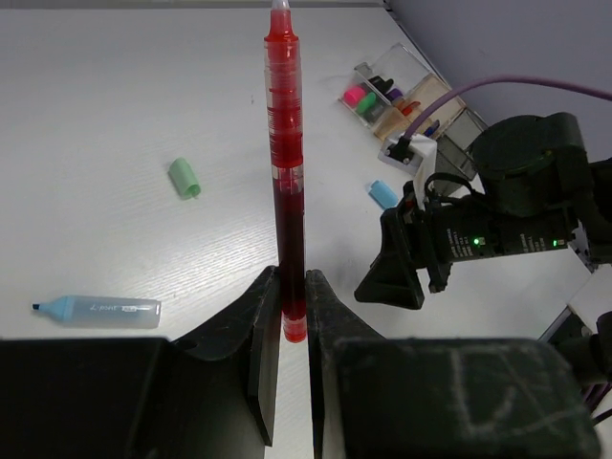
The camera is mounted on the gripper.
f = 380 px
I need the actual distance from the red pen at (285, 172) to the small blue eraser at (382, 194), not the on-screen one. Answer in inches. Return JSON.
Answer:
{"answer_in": 17.5}
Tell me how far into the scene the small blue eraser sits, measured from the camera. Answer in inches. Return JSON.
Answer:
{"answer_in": 20.9}
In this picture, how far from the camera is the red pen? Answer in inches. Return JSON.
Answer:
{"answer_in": 4.1}
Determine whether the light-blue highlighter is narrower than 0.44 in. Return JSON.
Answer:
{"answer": false}
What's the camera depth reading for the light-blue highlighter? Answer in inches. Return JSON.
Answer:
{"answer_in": 12.8}
